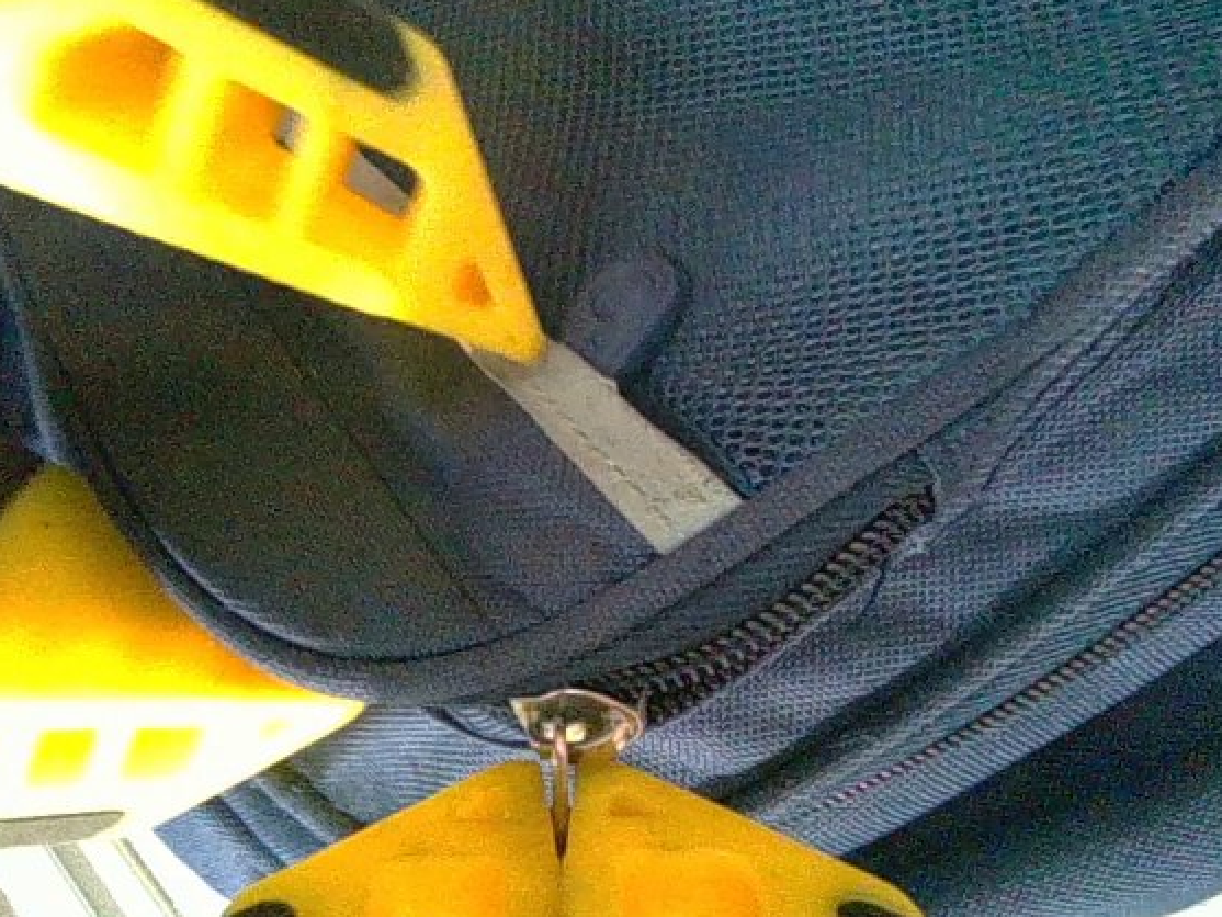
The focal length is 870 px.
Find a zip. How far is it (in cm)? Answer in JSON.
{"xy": [668, 685], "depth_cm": 8.8}
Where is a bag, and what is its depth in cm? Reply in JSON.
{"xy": [883, 224], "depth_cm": 8.9}
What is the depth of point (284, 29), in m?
0.071
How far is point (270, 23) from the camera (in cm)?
7.0
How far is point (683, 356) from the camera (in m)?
0.094
